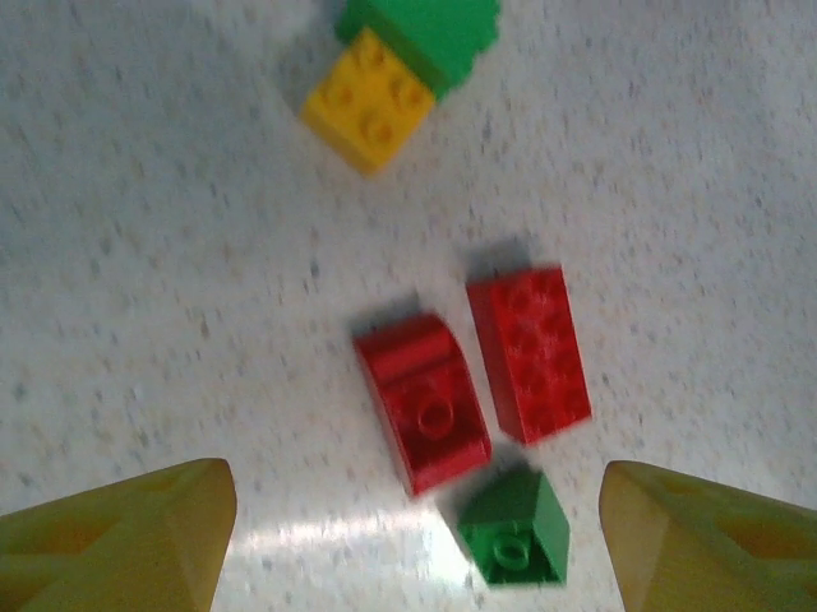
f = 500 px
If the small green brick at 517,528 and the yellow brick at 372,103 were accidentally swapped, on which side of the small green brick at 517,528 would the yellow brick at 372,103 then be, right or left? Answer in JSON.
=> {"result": "right"}
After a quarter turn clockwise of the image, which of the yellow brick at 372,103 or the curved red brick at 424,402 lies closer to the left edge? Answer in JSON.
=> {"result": "the curved red brick"}
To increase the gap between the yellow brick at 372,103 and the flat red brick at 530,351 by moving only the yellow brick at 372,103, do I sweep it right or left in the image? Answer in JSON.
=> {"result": "left"}
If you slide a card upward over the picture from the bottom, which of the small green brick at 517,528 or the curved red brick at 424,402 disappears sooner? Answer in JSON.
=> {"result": "the small green brick"}
